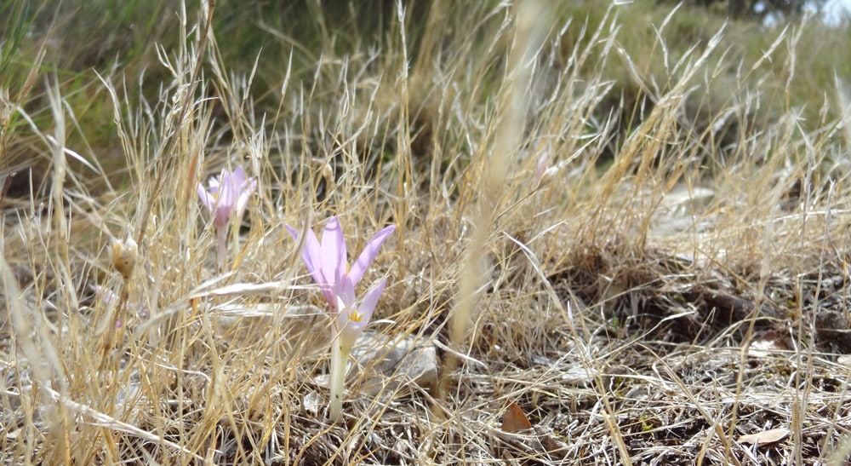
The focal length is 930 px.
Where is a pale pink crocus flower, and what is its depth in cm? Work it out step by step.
Pixel: (341, 295)
Edge pixels: (334, 216), (339, 417)
Size in pixels = √((339 - 334)² + (417 - 216)²) = 201 px
Real size ≈ 7.6 cm
Distance from the camera = focal length · real size / size in pixels = 930 · 7.6 / 201 = 35.2 cm
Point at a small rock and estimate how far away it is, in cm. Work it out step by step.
Pixel: (393, 363)
Edge pixels: (354, 358), (436, 365)
Size in pixels = √((436 - 354)² + (365 - 358)²) = 82 px
Real size ≈ 3.8 cm
Distance from the camera = focal length · real size / size in pixels = 930 · 3.8 / 82 = 43.1 cm
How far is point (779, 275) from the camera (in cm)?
52.6
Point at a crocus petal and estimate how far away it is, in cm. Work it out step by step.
Pixel: (314, 261)
Edge pixels: (288, 225), (334, 306)
Size in pixels = √((334 - 288)² + (306 - 225)²) = 93 px
Real size ≈ 3.5 cm
Distance from the camera = focal length · real size / size in pixels = 930 · 3.5 / 93 = 35.0 cm
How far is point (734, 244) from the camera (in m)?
0.542
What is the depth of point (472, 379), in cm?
44.2
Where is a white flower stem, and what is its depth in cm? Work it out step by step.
Pixel: (338, 375)
Edge pixels: (335, 325), (335, 422)
Size in pixels = 422 - 325 = 97 px
Real size ≈ 3.8 cm
Distance from the camera = focal length · real size / size in pixels = 930 · 3.8 / 97 = 36.4 cm
